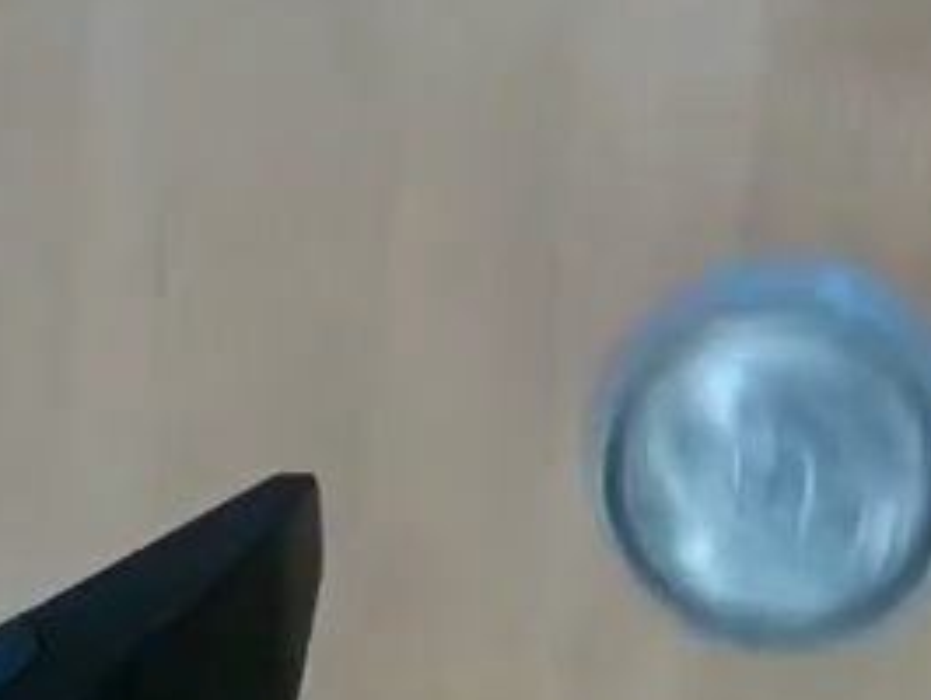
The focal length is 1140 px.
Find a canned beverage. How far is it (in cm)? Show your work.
Location: (789, 418)
Endpoints: (691, 287), (881, 613)
Apparent span = sqrt((881 - 691)^2 + (613 - 287)^2) = 377 px
True span ≈ 9.7 cm
Depth = focal length * true span / apparent span = 1140 * 9.7 / 377 = 29.3 cm
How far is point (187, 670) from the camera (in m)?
0.079
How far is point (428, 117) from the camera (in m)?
0.299
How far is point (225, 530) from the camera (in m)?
0.092
